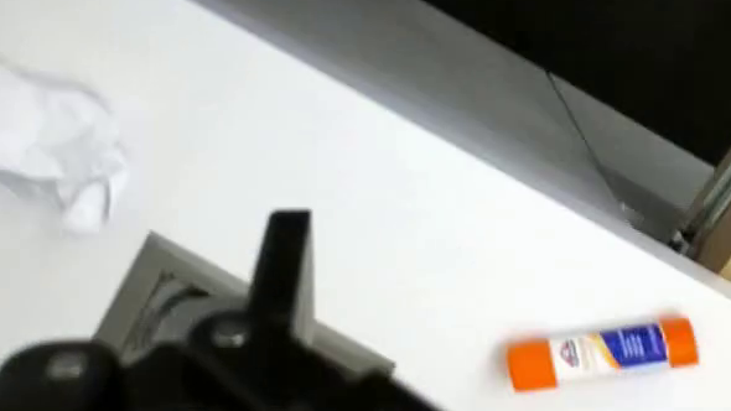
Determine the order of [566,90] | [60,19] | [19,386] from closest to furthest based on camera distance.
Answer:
1. [19,386]
2. [60,19]
3. [566,90]

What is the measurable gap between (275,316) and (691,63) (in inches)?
47.95

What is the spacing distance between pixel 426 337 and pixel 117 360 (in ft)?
1.422

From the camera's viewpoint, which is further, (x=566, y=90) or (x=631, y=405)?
(x=566, y=90)

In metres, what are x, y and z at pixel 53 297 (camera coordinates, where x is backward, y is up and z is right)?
(-0.545, -0.054, -0.184)

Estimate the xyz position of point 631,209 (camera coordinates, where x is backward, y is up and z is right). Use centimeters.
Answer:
(-66.3, -0.3, 19.4)

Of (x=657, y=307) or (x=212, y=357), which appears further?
(x=657, y=307)

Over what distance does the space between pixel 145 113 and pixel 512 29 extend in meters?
0.825

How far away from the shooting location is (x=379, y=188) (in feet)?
1.667

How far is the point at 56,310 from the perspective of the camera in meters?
0.548

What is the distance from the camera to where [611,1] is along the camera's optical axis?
1214 mm

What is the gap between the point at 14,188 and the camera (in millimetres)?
521

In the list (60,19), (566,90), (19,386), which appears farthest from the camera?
(566,90)

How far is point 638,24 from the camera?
1.221 m

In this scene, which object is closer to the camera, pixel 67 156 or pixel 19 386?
pixel 19 386

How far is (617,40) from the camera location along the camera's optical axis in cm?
123.0

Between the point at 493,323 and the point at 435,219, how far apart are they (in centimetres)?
7.3

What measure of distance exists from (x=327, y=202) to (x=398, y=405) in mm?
419

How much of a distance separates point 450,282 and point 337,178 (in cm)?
8.9

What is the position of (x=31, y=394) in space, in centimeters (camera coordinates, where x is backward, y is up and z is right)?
(-10.4, -2.1, -3.7)

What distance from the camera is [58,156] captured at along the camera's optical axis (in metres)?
0.498

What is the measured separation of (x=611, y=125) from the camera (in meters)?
1.073

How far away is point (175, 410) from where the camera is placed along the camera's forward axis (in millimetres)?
114
